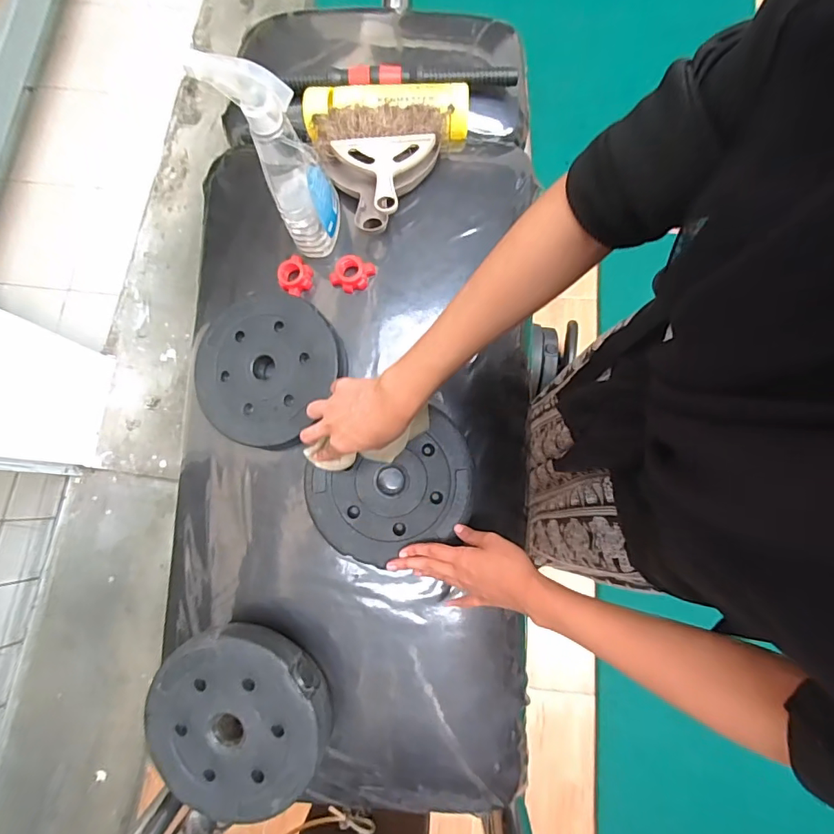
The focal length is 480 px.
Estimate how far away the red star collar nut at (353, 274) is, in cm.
58.9
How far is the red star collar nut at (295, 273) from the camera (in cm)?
59.2
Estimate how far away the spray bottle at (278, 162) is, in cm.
49.8
